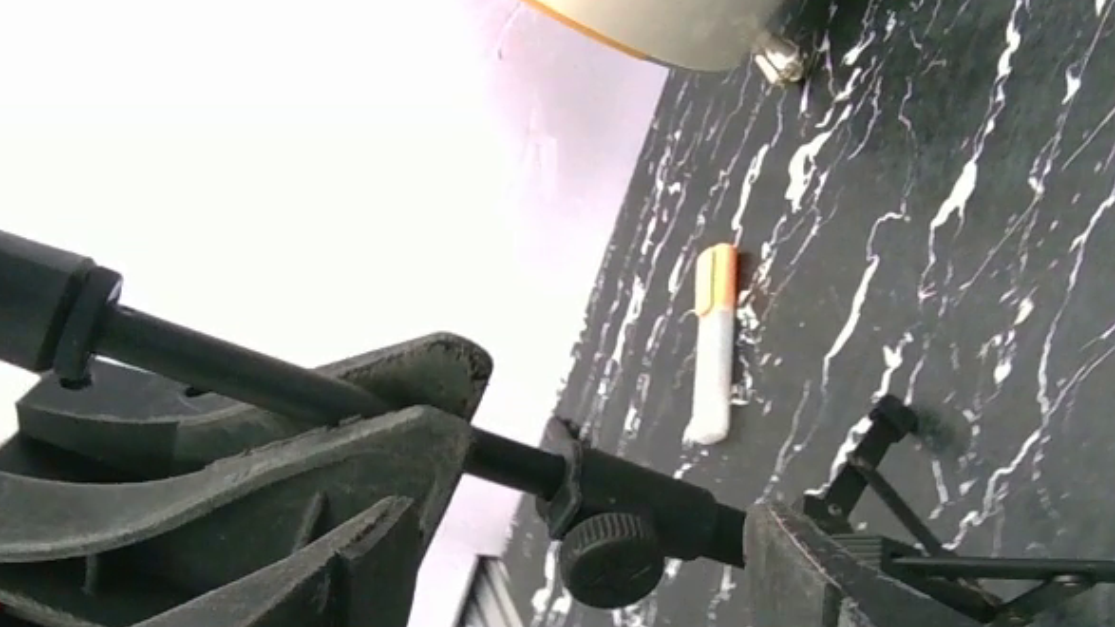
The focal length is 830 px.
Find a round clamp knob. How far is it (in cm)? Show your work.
Pixel: (610, 555)
Edges: (559, 561), (663, 561)
Apparent size = 663 − 559 = 104 px
Real size ≈ 2.2 cm
Depth = focal length × real size / apparent size = 830 × 2.2 / 104 = 17.6 cm
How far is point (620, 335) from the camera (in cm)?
61.0
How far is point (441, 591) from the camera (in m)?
0.752
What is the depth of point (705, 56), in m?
0.431
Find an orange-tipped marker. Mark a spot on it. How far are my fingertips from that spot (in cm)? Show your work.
Where the fingertips would meet: pixel (577, 518), depth ≈ 14.9 cm
Orange-tipped marker: pixel (717, 261), depth ≈ 47.1 cm
Forward = object depth − fingertip depth = 47.1 − 14.9 = 32.2 cm
Right of the fingertips ≈ 6.3 cm
Down from the fingertips ≈ -10.9 cm
Distance = √(forward² + right² + down²) = √(32.2² + 6.3² + (-10.9)²) = 34.6 cm
